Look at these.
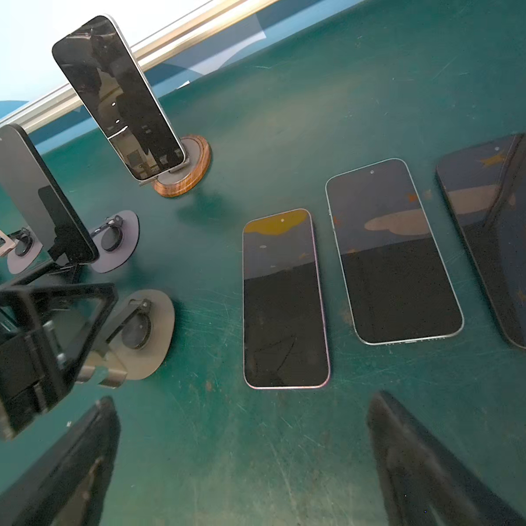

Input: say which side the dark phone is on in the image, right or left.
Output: Left
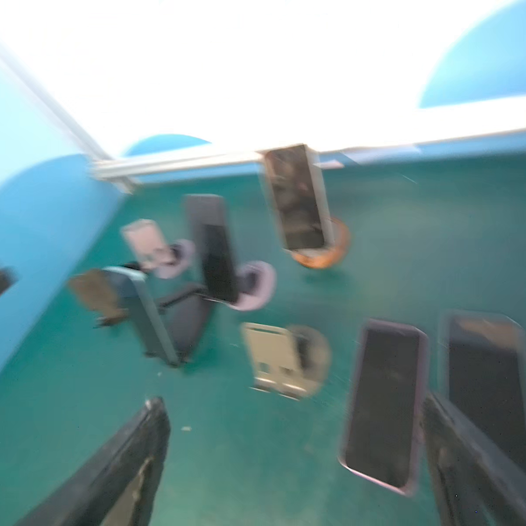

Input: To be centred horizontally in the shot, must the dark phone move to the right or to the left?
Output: Left
